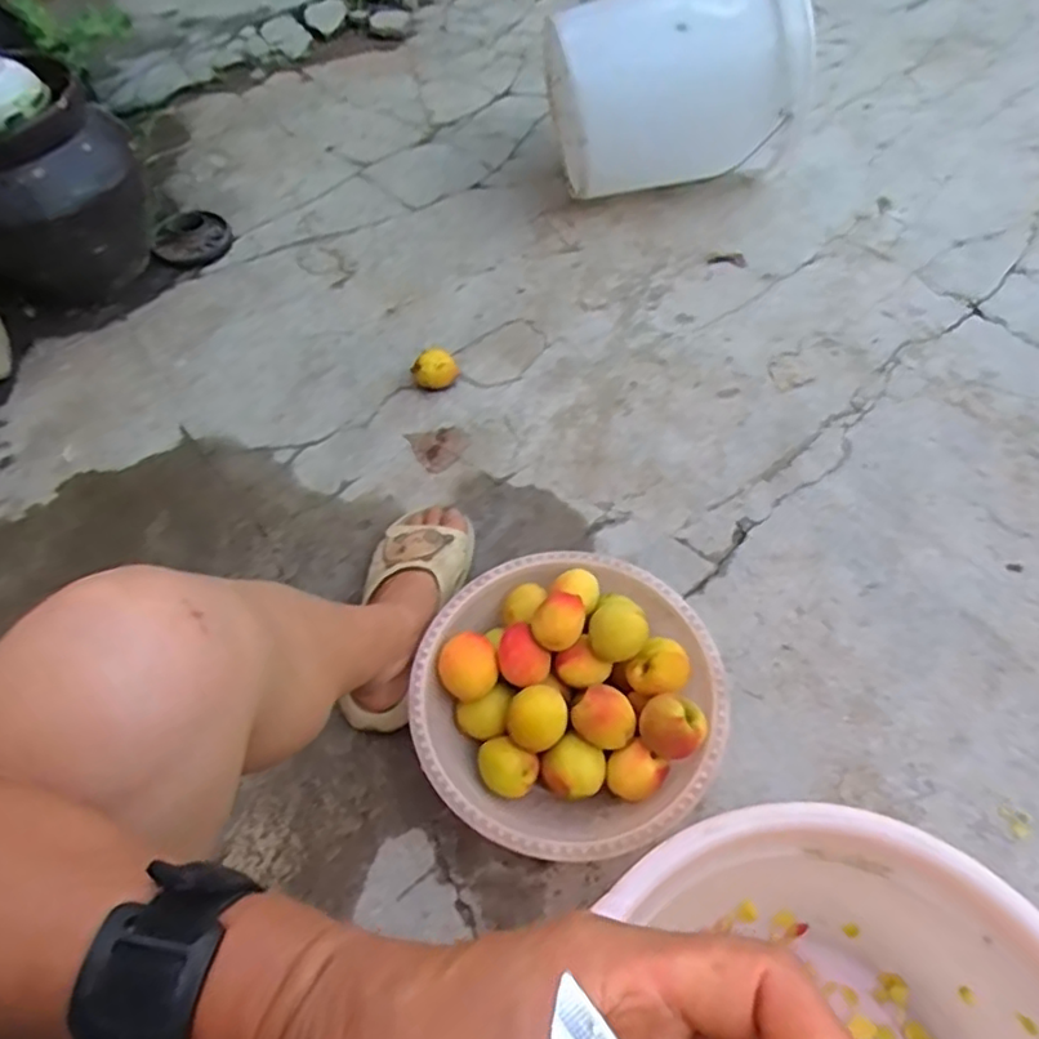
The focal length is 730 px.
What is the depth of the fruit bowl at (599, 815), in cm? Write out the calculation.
Edge pixels: (409, 706), (729, 706)
Real span ≈ 29.5 cm
Apparent span = 729 - 409 = 320 px
Distance = focal length · real span / apparent span = 730 · 29.5 / 320 = 67.3 cm
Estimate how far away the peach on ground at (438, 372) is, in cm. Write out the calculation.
Edge pixels: (410, 370), (459, 370)
Real span ≈ 6.4 cm
Apparent span = 459 - 410 = 49 px
Distance = focal length · real span / apparent span = 730 · 6.4 / 49 = 95.3 cm
